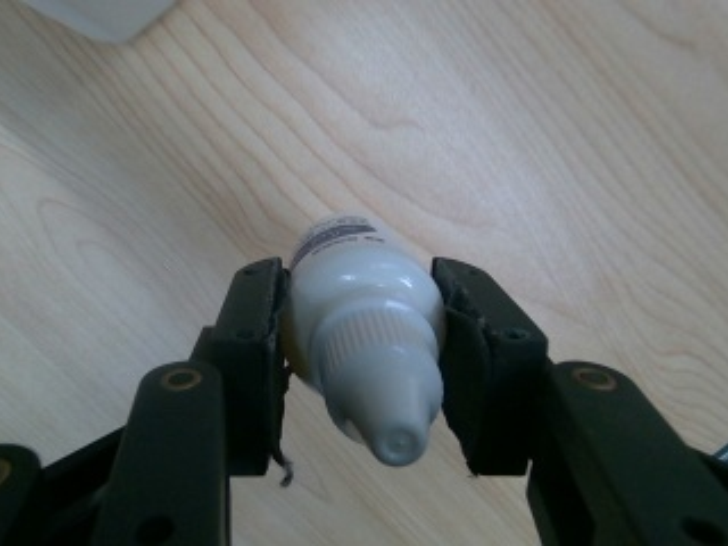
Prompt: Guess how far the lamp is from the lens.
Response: I don't see a lamp.

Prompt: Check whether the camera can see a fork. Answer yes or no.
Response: No.

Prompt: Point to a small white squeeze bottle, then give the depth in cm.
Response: (365, 331), 8.0 centimeters

